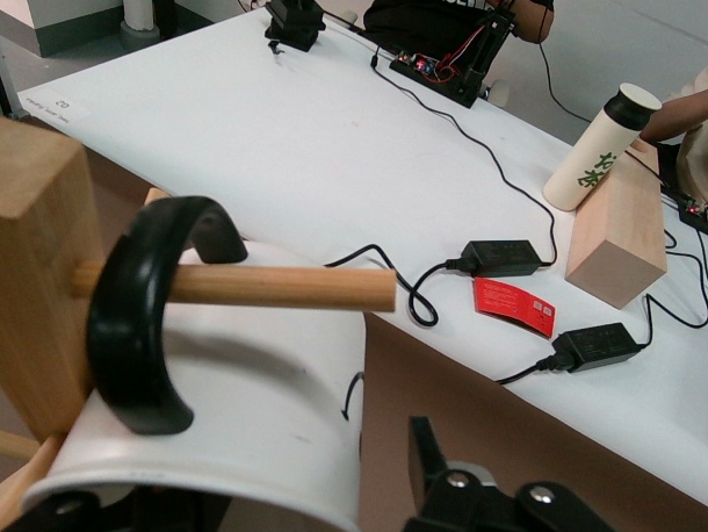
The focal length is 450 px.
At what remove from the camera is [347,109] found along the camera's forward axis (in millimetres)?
814

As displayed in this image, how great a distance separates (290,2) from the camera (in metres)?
0.863

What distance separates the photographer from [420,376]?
482mm

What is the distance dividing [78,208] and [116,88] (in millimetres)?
685

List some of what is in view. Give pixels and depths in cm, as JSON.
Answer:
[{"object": "round wooden peg", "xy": [280, 287], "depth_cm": 10.0}]

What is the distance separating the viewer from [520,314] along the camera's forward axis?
586 mm

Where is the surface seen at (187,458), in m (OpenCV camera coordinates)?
(-0.037, 0.043, 0.099)

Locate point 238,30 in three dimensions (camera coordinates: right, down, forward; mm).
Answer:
(-229, -466, 888)

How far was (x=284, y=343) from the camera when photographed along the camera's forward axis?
5.13 inches

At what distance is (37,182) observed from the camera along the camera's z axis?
3.40 inches

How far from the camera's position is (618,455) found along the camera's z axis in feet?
1.602

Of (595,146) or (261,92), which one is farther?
(261,92)

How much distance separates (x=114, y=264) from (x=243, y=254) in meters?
0.047

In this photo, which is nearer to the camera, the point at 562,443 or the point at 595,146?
the point at 562,443

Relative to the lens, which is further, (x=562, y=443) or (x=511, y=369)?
(x=511, y=369)

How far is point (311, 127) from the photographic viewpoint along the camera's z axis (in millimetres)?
747

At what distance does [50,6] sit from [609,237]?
6.789ft

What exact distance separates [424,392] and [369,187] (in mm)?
335
